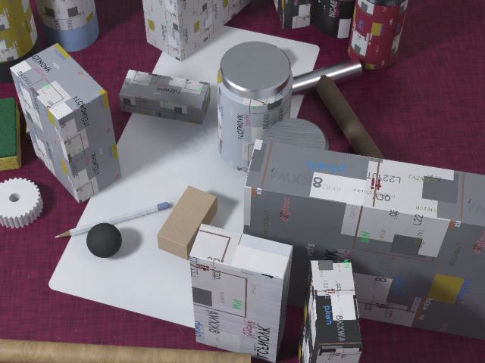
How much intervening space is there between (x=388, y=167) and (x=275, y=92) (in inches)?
7.71

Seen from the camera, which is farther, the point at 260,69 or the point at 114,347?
the point at 260,69

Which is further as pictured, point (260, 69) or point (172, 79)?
point (172, 79)

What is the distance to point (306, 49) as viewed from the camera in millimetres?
1170

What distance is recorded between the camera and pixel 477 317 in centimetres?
87.7

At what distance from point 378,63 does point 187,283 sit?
16.08 inches

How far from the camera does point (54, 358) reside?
0.872 m

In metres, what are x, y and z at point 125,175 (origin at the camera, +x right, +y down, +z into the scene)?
(-0.143, -0.007, 1.038)

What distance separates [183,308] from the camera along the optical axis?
931mm

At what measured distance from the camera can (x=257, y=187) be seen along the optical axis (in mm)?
772

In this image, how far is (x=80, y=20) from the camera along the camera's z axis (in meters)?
1.127

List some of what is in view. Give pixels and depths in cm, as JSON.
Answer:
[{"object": "box", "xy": [239, 291], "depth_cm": 79.1}]

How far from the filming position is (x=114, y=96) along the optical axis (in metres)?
1.116

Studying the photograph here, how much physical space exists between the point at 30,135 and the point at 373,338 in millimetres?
470

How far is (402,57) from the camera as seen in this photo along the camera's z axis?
1164 millimetres

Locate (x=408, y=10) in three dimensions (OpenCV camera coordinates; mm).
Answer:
(239, -247, 1220)

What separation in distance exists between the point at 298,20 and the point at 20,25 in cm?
37.6

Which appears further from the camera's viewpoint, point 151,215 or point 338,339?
point 151,215
